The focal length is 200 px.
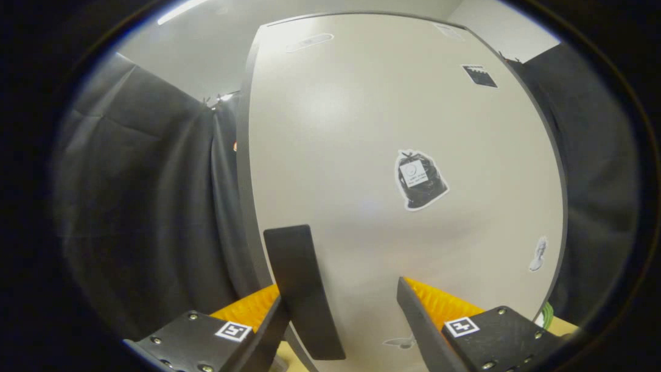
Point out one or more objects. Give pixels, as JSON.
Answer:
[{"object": "bag sticker", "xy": [420, 179]}]

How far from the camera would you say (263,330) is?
0.227 ft

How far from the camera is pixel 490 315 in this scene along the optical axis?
0.171ft

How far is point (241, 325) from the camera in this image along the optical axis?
0.07m

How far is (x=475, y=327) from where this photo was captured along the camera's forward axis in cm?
4.8

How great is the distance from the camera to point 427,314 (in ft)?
0.24
